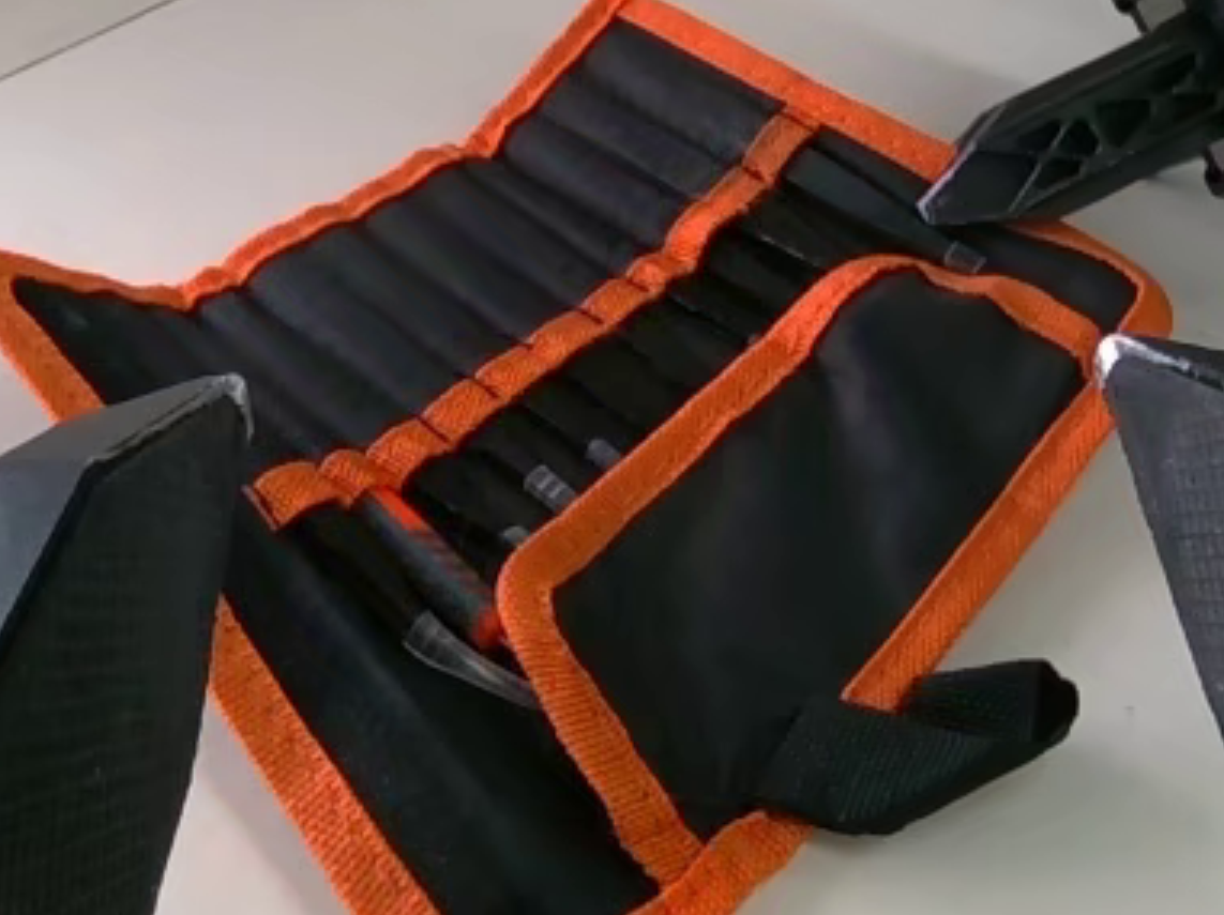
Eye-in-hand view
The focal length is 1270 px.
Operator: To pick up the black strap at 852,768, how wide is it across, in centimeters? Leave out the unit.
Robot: 1.8
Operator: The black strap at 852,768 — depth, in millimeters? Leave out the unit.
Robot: 197
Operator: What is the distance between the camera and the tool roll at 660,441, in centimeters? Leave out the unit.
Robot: 24.6
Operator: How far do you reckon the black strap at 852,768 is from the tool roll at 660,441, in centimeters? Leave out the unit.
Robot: 7.1
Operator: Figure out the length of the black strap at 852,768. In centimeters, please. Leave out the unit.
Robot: 5.3
